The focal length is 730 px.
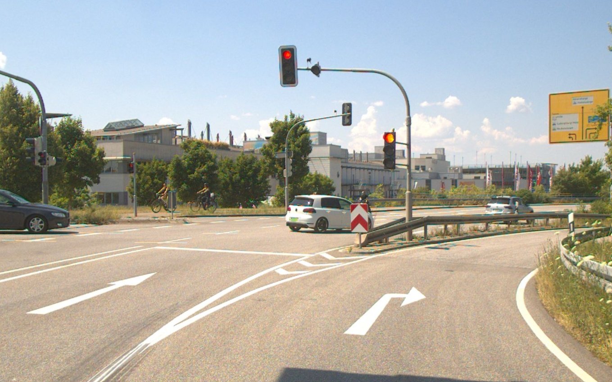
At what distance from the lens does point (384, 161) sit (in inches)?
909

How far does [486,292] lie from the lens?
1230 cm

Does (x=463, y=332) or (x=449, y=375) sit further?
(x=463, y=332)

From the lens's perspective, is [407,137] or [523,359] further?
[407,137]

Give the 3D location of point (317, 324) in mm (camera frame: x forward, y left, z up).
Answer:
(8755, -142, -1540)

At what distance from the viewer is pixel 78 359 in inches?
255

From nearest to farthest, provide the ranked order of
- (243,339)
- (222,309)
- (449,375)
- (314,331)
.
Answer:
1. (449,375)
2. (243,339)
3. (314,331)
4. (222,309)

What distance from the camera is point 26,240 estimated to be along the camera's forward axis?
20514 millimetres

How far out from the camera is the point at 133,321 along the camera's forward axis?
27.9 feet

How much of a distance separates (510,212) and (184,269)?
24.0 m

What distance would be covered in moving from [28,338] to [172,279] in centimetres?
530

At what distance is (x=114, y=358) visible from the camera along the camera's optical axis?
6566mm

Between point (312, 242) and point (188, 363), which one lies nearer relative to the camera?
point (188, 363)

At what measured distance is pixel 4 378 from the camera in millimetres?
5806

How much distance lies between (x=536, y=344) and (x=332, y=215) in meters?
21.6

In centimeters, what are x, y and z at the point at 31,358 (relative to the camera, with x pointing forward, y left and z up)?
(647, 245, -143)

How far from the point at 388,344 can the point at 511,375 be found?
4.86 feet

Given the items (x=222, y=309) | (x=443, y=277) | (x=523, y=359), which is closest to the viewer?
(x=523, y=359)

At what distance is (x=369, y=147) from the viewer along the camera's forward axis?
20.1 m

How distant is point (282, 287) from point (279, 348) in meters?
4.67

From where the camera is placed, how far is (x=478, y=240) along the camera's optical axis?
86.8 ft

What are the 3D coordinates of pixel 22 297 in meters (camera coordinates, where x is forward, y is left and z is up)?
(9.95, 3.88, -1.39)

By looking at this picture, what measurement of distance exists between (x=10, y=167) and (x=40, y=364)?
4396 centimetres
